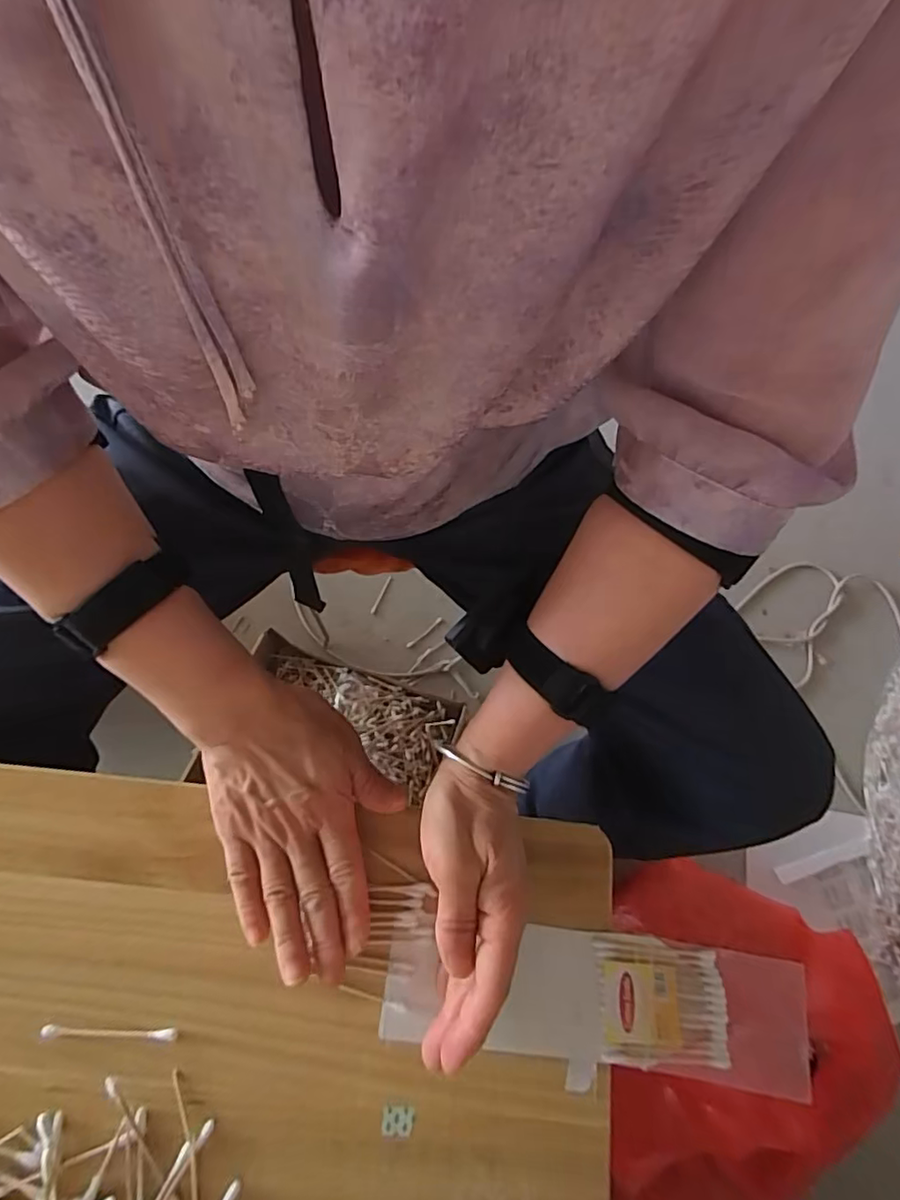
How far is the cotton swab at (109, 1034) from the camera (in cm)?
32.1
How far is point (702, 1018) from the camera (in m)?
0.336
